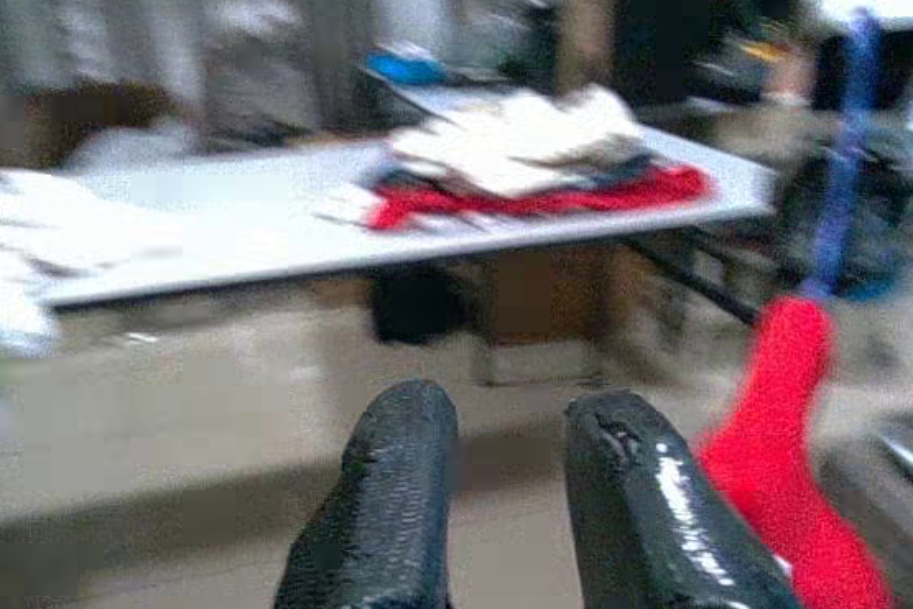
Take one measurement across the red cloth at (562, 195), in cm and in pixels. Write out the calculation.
Physical size ≈ 49.4 cm
Edges: (376, 209), (707, 185)
Size in pixels = √((707 − 376)² + (209 − 185)²) = 332 px
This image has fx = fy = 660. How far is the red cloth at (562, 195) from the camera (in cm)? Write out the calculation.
Distance from the camera = focal length × physical size / size in pixels = 660 × 49.4 / 332 = 98.2 cm
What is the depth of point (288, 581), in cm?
6.4
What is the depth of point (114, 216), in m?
0.900
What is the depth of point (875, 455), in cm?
93.3
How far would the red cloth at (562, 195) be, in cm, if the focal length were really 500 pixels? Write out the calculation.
Distance from the camera = focal length × physical size / size in pixels = 500 × 49.4 / 332 = 74.4 cm
